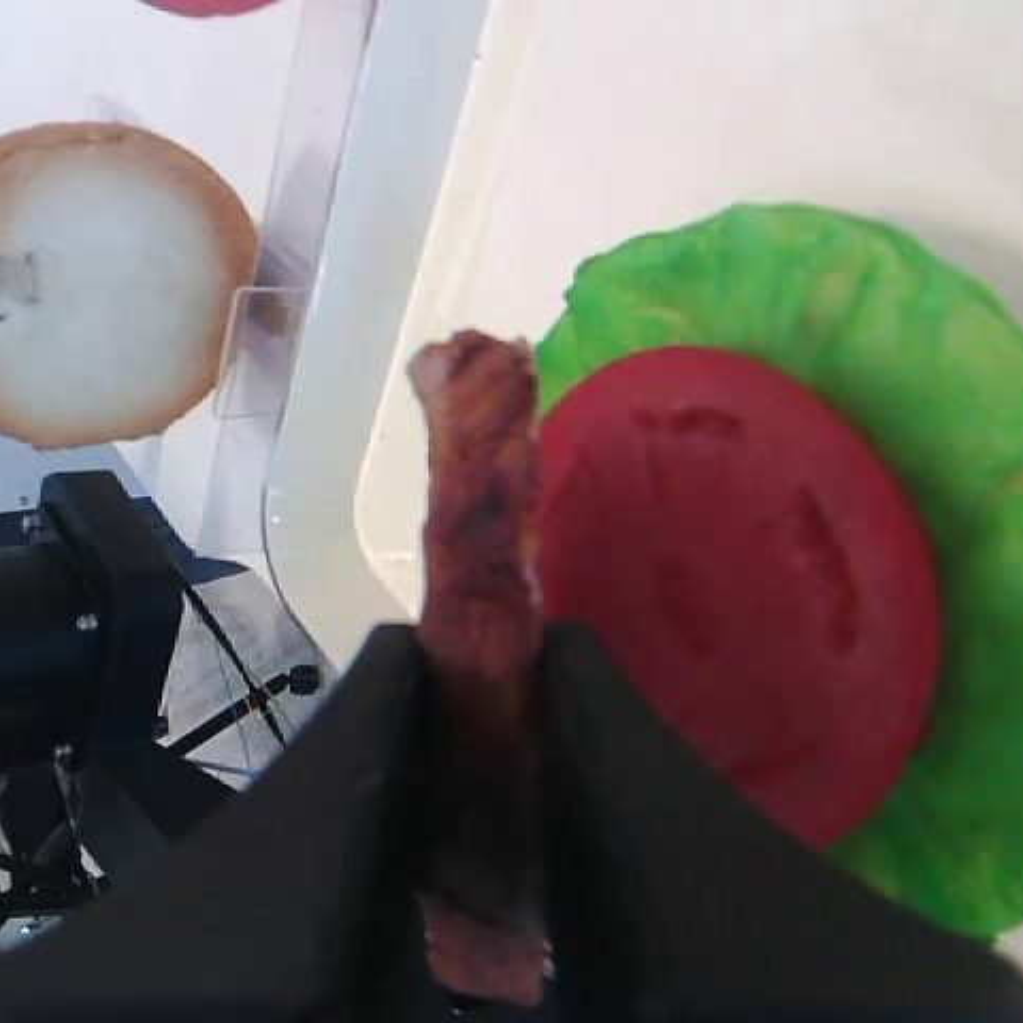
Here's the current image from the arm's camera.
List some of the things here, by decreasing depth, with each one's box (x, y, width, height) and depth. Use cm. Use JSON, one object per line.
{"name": "clear plastic part", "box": [213, 0, 164, 418], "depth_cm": 32.1}
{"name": "red tomato slice", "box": [539, 347, 401, 499], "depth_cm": 16.0}

